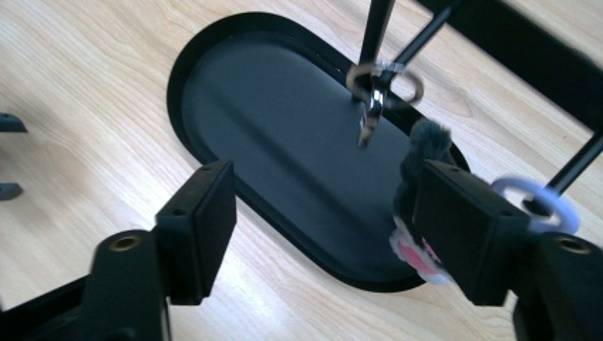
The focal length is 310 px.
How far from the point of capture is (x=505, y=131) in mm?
286

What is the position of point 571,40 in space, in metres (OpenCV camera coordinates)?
(0.258, -0.124, 0.294)

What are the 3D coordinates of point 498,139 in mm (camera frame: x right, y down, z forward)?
(183, -28, 285)

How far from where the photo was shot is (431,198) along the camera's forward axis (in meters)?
0.093

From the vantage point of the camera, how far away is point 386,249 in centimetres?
27.5

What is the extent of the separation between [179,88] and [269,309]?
0.228 metres

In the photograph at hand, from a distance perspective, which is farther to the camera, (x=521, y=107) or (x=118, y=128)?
(x=118, y=128)

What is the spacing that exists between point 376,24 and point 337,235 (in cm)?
17.7

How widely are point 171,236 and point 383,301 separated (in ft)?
0.813

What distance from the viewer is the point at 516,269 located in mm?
69

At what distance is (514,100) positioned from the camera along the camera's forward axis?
0.950 ft

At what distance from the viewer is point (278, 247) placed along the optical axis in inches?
11.15

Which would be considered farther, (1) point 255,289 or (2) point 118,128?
(2) point 118,128

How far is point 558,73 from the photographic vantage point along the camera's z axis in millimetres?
104

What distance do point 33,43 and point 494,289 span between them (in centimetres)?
44.9

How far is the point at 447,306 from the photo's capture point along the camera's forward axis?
0.268 meters

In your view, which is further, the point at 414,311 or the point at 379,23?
the point at 414,311
